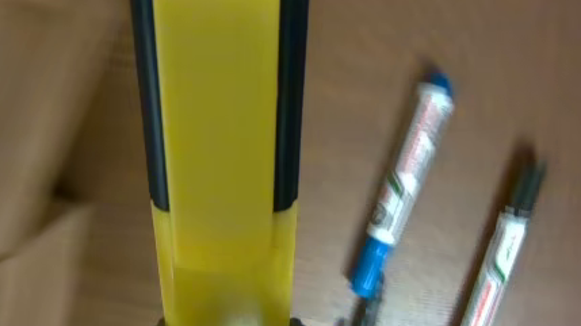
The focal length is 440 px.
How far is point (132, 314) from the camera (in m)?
0.31
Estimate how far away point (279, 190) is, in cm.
6.8
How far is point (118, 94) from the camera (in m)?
0.28
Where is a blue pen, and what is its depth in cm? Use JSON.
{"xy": [402, 184], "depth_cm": 27.9}
